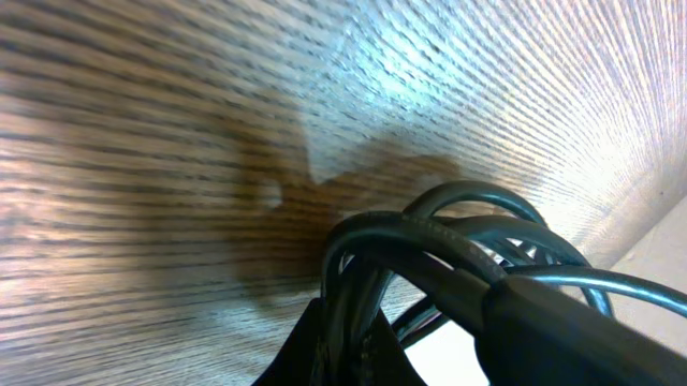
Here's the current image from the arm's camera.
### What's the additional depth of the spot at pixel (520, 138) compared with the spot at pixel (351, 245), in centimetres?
Approx. 3.8 centimeters

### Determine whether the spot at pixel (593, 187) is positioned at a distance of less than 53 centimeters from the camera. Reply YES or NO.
YES

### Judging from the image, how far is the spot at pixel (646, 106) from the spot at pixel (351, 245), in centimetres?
Approx. 18.6 centimeters

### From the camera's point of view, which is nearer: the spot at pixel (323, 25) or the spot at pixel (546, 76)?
The spot at pixel (323, 25)

